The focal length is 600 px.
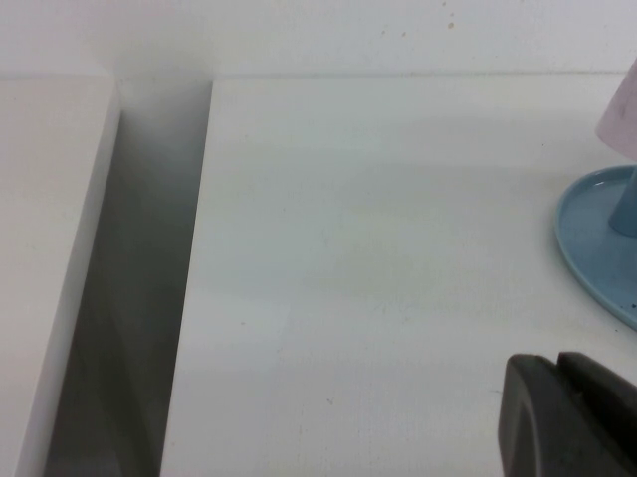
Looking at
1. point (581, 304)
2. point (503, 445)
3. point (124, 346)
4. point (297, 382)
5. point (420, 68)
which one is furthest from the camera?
point (124, 346)

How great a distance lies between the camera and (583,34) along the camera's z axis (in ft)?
1.808

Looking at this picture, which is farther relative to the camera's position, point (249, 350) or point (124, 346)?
point (124, 346)

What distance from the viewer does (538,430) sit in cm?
8.4

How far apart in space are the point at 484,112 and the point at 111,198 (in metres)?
0.382

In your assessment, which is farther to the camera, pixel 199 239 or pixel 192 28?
pixel 192 28

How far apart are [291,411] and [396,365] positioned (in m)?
0.061

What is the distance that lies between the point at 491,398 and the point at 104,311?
551 mm

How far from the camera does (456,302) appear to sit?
34.5 centimetres

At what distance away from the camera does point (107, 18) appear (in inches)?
20.17

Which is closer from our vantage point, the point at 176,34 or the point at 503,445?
the point at 503,445

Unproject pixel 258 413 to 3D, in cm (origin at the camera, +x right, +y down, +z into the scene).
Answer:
(-2.7, 8.0, 28.9)

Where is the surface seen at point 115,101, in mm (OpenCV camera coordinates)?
(-176, -129, 537)

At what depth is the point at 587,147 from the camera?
0.474m

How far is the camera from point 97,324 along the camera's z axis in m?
0.711

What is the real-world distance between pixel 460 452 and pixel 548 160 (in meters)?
0.268

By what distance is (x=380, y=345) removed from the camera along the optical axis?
1.052ft

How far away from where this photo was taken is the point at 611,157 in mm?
462

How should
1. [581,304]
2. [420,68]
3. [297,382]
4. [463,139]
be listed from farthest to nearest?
[420,68] > [463,139] > [581,304] > [297,382]

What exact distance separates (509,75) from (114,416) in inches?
24.21

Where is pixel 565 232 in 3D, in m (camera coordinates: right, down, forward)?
(0.161, -0.009, 0.389)

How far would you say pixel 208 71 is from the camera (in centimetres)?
55.0

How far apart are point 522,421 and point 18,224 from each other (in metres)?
0.377
